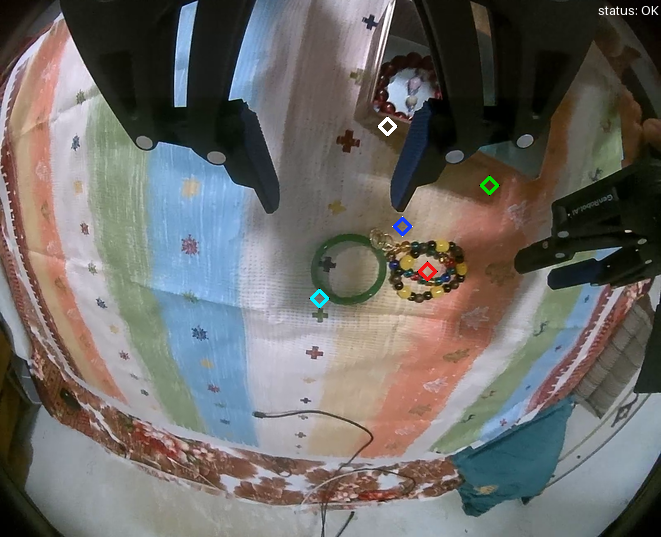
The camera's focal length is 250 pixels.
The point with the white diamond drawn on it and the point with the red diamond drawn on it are 0.145 meters apart.
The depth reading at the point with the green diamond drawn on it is 0.200 meters.
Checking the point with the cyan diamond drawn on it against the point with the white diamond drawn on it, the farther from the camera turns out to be the point with the cyan diamond drawn on it.
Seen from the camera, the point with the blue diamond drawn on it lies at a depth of 0.224 meters.
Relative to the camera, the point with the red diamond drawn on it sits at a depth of 0.246 meters.
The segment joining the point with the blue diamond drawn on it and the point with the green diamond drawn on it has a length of 0.099 meters.
